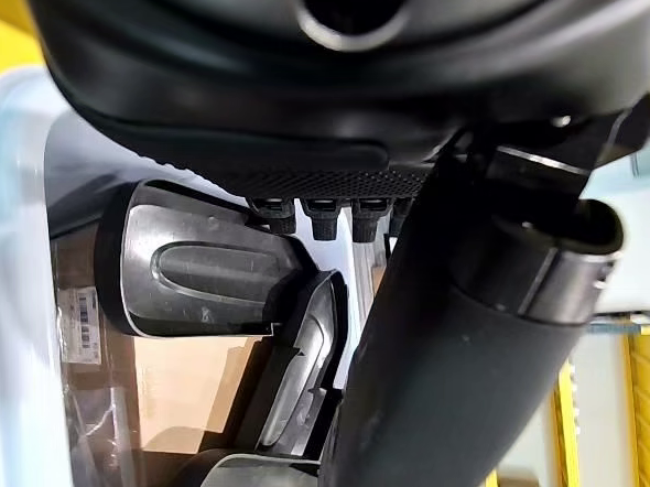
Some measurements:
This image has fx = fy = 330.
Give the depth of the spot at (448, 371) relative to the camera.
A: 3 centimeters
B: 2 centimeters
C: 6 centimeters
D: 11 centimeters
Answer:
C
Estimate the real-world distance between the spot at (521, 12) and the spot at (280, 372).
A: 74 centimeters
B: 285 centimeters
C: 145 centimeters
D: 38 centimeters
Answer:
D
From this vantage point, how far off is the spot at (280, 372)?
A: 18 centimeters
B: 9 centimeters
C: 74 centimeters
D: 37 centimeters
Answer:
D
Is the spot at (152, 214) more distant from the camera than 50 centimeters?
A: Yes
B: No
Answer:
B
